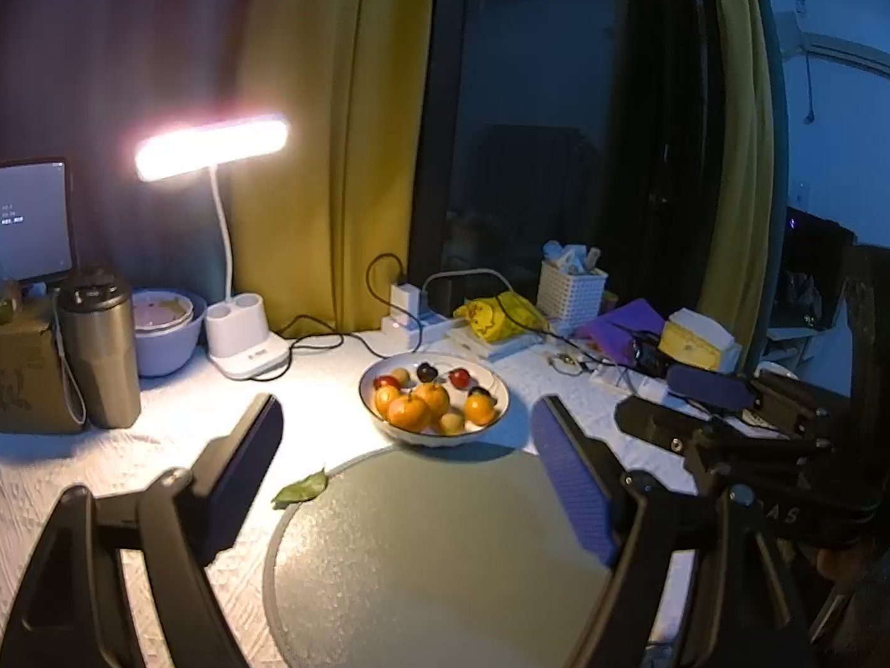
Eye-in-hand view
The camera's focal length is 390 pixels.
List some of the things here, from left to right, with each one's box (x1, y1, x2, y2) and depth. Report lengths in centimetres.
- stainless steel tumbler: [57, 267, 141, 428], 27.6 cm
- white desk lamp: [135, 116, 288, 379], 49.4 cm
- green leaf: [273, 469, 329, 509], 31.1 cm
- white power strip: [381, 311, 465, 351], 61.4 cm
- red cherry tomato: [448, 367, 471, 390], 48.0 cm
- yellow plastic bag: [454, 291, 547, 343], 56.7 cm
- white plastic basket: [537, 261, 608, 330], 62.9 cm

